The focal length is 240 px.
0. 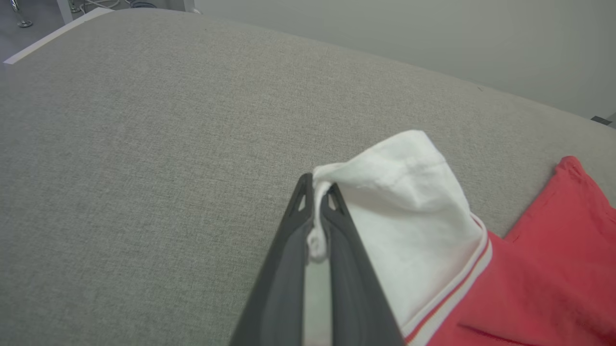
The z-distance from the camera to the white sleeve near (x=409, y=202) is 4 in.
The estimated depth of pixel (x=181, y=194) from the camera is 7 in.
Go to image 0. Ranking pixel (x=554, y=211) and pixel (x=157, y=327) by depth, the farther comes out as pixel (x=554, y=211).
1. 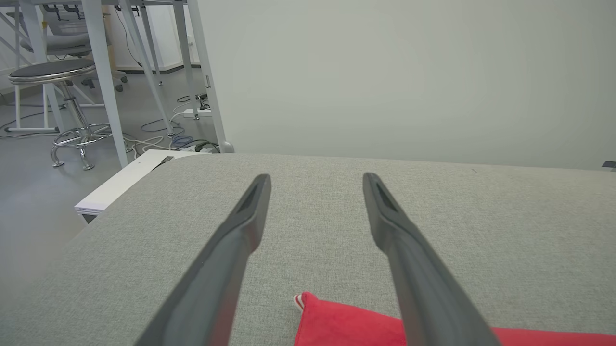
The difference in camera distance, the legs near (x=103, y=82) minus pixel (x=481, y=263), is 24 in.
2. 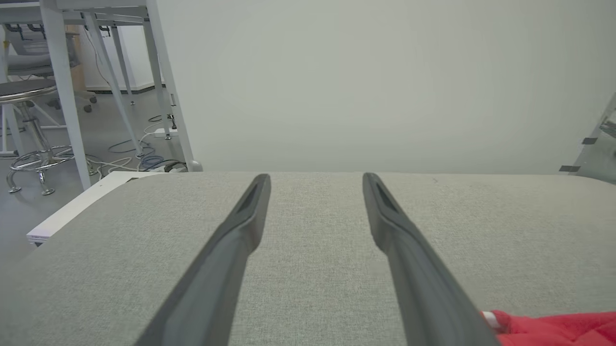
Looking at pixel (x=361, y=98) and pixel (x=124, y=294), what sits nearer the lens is pixel (x=124, y=294).
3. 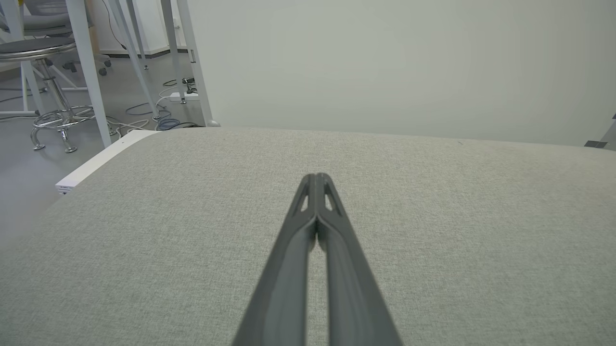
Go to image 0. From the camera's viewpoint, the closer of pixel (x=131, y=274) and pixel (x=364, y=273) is pixel (x=364, y=273).
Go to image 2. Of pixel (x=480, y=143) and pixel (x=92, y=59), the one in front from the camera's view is pixel (x=480, y=143).
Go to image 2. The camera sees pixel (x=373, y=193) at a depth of 4 in.
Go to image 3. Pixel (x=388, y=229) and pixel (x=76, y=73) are 119 in apart.
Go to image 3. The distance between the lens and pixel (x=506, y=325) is 7 in.
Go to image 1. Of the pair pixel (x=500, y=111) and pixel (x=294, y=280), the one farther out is pixel (x=500, y=111).
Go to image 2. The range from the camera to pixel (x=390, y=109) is 25 in.
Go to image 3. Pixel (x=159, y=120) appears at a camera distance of 53 in.
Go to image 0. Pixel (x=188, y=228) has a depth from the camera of 6 in.
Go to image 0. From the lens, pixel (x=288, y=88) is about 11 in away.
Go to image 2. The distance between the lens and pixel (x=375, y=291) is 10 in.
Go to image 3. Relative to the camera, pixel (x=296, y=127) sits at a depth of 29 in.
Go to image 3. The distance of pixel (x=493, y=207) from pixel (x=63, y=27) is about 111 in.
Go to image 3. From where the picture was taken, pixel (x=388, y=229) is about 10 in away.
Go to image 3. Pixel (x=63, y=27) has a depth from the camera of 68 in.
